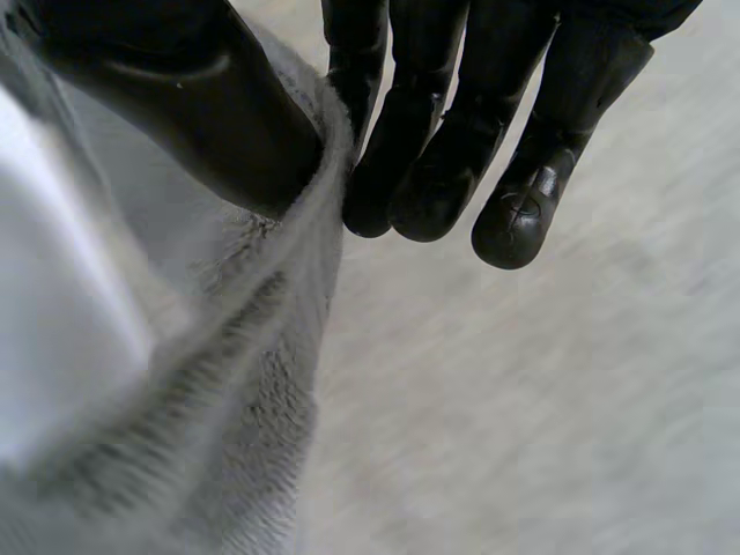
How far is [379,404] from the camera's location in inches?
21.63

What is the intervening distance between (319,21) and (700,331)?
0.65 m

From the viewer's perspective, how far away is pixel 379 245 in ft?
1.93

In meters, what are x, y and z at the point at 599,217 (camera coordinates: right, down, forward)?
(0.280, -0.067, 0.543)

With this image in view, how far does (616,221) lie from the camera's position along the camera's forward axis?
53.8 cm

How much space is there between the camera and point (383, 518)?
0.52m

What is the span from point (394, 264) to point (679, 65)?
1.405 feet

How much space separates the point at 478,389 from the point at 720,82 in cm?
47.0

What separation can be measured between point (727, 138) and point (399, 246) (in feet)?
1.33

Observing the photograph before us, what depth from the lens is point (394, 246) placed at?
584 millimetres

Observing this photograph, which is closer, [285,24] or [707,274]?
[707,274]

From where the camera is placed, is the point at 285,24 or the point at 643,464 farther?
the point at 285,24

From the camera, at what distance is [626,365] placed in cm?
50.6

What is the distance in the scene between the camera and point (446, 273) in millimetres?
565

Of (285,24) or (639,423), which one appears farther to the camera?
(285,24)

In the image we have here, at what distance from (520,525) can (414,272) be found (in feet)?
1.01

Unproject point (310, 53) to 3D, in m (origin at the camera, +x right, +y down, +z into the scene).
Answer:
(-0.082, -0.324, 0.668)

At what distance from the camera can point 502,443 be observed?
1.688 ft

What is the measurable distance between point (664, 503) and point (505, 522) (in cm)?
16.4

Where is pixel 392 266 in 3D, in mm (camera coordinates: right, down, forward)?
(34, -9, 580)

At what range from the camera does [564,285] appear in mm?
536
